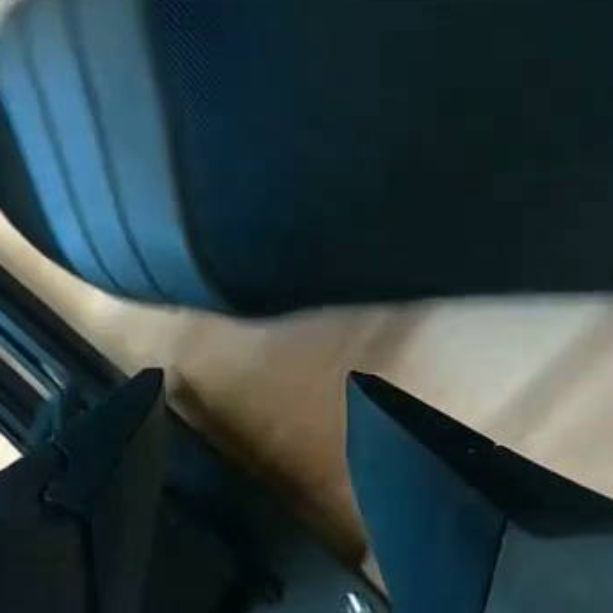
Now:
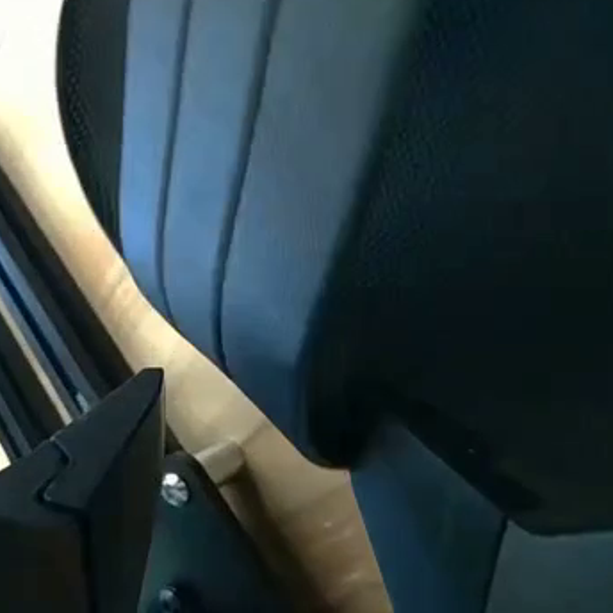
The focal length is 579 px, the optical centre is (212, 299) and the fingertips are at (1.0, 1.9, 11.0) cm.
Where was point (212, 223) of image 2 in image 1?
[110, 210]
